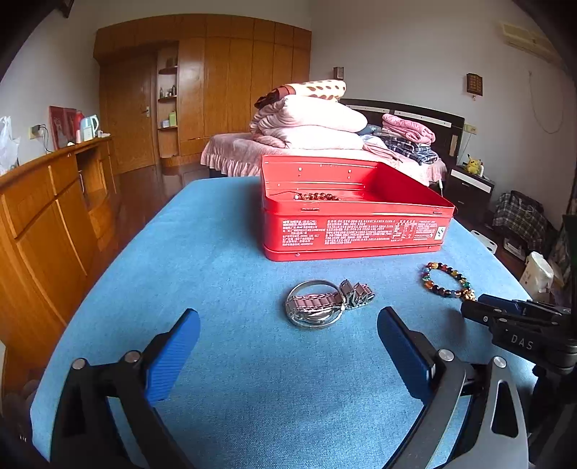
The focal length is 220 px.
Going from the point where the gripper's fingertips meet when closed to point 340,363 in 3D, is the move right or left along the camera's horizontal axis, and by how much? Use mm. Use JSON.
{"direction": "right", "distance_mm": 36}

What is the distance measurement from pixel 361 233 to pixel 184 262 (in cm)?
19.1

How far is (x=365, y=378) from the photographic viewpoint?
0.123m

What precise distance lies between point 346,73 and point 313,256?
3.583 metres

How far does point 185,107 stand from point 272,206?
331.2cm

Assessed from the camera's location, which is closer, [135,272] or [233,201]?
[135,272]

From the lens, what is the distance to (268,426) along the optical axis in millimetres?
96

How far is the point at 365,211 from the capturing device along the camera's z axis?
8.19 inches

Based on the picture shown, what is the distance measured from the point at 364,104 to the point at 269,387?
10.901 ft

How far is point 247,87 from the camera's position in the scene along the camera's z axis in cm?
276.1

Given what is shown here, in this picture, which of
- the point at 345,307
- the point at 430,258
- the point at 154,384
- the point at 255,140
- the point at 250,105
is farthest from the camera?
the point at 250,105

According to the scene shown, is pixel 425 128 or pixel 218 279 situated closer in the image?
pixel 218 279

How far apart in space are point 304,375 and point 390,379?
60 mm

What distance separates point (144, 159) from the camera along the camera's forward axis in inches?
112.57

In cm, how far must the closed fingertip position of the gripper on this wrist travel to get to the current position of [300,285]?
5.9

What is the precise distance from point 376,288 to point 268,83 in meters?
3.805

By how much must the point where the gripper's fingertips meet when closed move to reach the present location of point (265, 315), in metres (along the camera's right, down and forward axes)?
(-0.018, 0.020, 0.039)

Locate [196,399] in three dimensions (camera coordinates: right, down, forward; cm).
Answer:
(-5.7, 9.6, 10.5)

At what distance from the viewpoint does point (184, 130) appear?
2.634m

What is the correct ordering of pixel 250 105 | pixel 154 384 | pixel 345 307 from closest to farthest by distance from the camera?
pixel 154 384 < pixel 345 307 < pixel 250 105

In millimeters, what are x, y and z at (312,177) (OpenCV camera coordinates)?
(45, -130, 407)

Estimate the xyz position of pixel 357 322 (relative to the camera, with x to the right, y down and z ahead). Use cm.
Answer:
(5.6, 6.2, 16.5)

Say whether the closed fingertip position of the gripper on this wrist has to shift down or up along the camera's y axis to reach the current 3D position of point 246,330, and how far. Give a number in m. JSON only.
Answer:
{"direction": "down", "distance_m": 0.029}

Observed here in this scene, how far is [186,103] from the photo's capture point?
242.8 centimetres

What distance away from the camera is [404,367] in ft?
0.230

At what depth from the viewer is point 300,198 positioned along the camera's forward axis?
0.358 metres

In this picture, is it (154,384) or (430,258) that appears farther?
(430,258)
